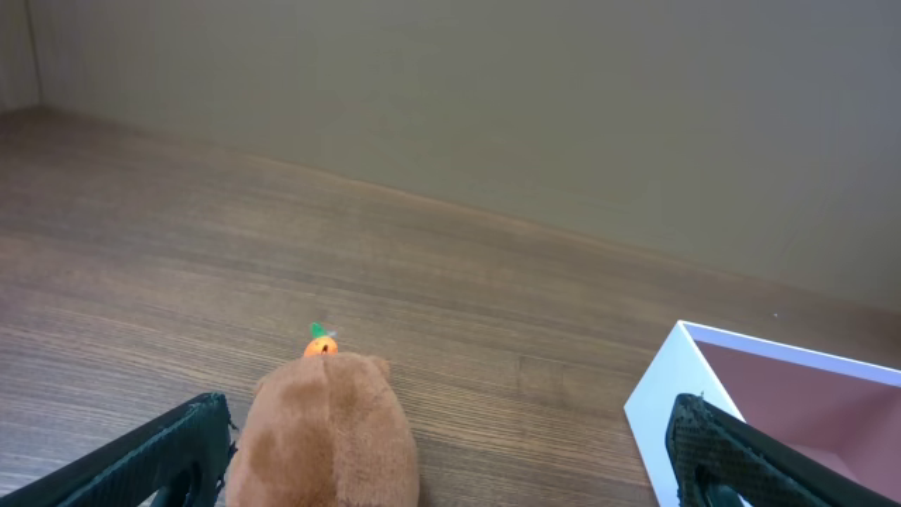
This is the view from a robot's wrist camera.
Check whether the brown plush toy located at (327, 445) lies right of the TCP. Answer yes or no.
no
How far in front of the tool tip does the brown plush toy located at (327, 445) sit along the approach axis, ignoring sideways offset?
6.6 centimetres
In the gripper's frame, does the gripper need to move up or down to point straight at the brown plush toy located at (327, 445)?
down
